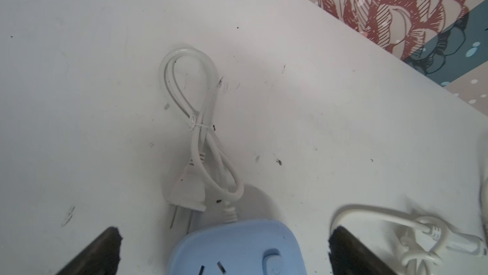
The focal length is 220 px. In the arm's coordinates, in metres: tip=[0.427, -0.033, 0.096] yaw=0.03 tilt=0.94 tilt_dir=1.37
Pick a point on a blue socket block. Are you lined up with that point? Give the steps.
Blue socket block: at (236, 265)
Going straight down, the gripper lands at: (195, 233)
Error right in the image ≈ 0.028 m
Error up in the image ≈ -0.018 m
Image right, in the arm's axes = (cos(yaw), sin(yaw)) = (cos(0.03), sin(0.03)) = (1.000, 0.030)
Image up, in the arm's axes = (-sin(yaw), cos(yaw)) = (-0.030, 1.000)
Move = error right × image right + error up × image up = 0.028 × (1.000, 0.030) + (-0.018) × (-0.030, 1.000) = (0.029, -0.017) m
New position = tip + move = (0.427, -0.033) + (0.029, -0.017) = (0.456, -0.050) m
Distance to move = √(0.029² + (-0.017)²) = 0.034 m
Lined up (within 0.02 m)? 0.034 ≥ 0.02, so no
